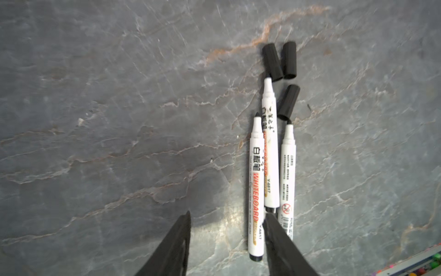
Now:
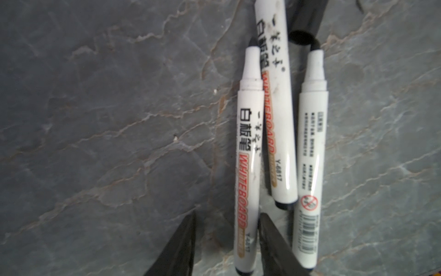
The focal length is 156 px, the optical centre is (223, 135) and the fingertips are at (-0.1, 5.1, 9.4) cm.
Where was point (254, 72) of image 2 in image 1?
[259, 129]
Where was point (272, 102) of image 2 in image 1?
[267, 147]
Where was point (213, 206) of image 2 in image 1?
[228, 209]
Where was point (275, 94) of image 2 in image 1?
[268, 142]
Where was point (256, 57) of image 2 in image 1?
[259, 122]
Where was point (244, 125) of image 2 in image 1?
[256, 156]
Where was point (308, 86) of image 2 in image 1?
[285, 141]
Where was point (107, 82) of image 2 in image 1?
[179, 122]
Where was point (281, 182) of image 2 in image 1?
[270, 193]
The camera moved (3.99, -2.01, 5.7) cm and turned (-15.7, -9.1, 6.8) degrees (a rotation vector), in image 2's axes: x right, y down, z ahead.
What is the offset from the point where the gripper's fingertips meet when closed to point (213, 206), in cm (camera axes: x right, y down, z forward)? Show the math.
In image 1: (228, 209)
Lens distortion: small
With the camera's turn undone = (228, 209) rotated by (15.7, 9.1, -6.8) degrees = (258, 160)
Disparity in y = 160 − 206 = -46 px
Pixels from centre = 160 − 135 = 25 px
Depth = (focal length × move down − pixels from centre × move ahead) / disparity = (156 × (-2.01) − 25 × 5.7) / (-46) = (-313.56 − 142.5) / (-46) = -456.06 / (-46) = 9.9 cm
Right of the camera ≈ -0.6 cm
Down from the camera ≈ 4.2 cm
Offset = (right, down, depth) − fingertips = (-0.6, 4.2, 9.9) − (-0.1, 5.1, 9.4) = (-0.5, -0.9, 0.5) cm
Between the fingers? maybe
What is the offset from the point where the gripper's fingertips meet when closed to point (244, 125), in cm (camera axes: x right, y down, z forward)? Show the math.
In image 1: (256, 156)
Lens distortion: small
With the camera's turn undone = (256, 156) rotated by (15.7, 9.1, -6.8) degrees = (283, 107)
Disparity in x = 283 − 244 = 39 px
Pixels from centre = 283 − 223 = 60 px
Depth = (focal length × move right − pixels from centre × move ahead) / disparity = (156 × 3.99 − 60 × 5.7) / 39 = (622.44 − 342) / 39 = 280.44 / 39 = 7.2 cm
Right of the camera = (x − centre x) × depth / focal length = (244 − 223) × 7.2 / 156 = 1.0 cm
Down from the camera = (y − centre y) × depth / focal length = (125 − 135) × 7.2 / 156 = -0.5 cm
Offset = (right, down, depth) − fingertips = (1.0, -0.5, 7.2) − (-0.1, 5.1, 9.4) = (1.1, -5.6, -2.2) cm
Between the fingers? no
